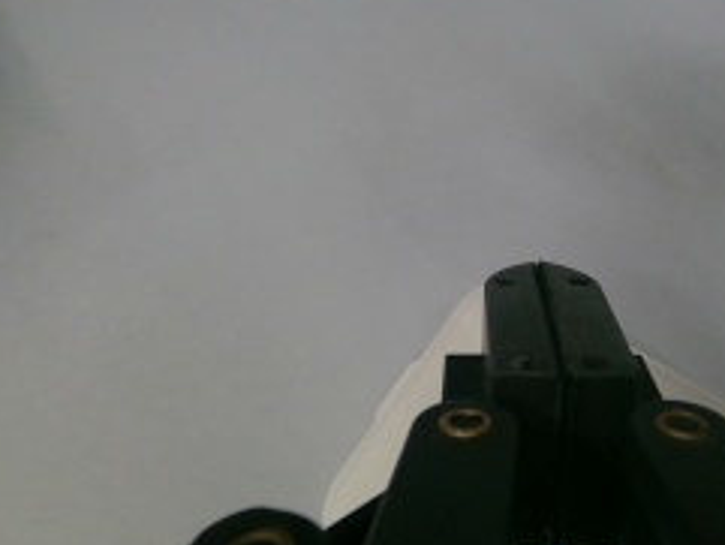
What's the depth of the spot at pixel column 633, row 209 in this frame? approximately 0.172 meters
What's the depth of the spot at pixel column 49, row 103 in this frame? approximately 0.260 meters
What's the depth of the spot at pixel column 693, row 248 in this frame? approximately 0.162 meters
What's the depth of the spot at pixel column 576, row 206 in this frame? approximately 0.177 meters
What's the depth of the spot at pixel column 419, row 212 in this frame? approximately 0.193 meters
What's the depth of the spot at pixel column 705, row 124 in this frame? approximately 0.174 meters
